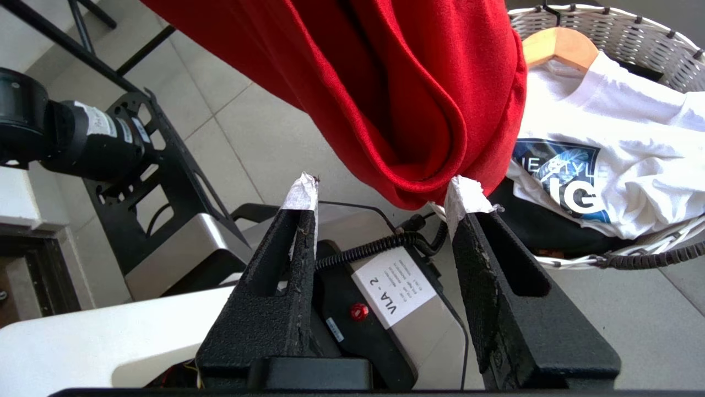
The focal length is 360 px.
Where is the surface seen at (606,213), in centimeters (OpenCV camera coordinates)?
(29.4, 1.7, 41.2)

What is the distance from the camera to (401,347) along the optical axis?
54.3cm

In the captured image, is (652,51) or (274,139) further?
(274,139)

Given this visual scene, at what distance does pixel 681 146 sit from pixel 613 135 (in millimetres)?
64

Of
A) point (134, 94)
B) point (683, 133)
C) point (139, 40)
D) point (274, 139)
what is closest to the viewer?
point (683, 133)

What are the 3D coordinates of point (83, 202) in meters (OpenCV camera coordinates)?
(-0.896, 0.012, 1.170)

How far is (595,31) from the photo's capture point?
1.605ft

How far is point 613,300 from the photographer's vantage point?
68.1 cm

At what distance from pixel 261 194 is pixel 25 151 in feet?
1.976

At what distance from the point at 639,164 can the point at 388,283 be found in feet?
1.192

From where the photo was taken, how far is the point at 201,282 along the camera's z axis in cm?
41.5

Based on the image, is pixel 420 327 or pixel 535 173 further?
pixel 420 327

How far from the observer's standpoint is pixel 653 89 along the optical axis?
1.362 feet

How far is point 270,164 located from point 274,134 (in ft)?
0.279

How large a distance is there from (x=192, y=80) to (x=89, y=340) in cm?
106.6

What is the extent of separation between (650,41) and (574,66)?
0.098 meters

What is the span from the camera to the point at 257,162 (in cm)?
98.6

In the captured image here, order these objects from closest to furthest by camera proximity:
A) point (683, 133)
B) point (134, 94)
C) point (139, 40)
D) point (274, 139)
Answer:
1. point (683, 133)
2. point (134, 94)
3. point (274, 139)
4. point (139, 40)

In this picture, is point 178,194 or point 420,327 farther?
point 420,327

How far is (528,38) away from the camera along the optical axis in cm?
48.6

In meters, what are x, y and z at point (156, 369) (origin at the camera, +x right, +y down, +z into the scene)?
(-0.145, 0.125, 0.259)

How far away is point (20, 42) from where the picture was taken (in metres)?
1.188

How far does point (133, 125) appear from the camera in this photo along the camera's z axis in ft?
1.526
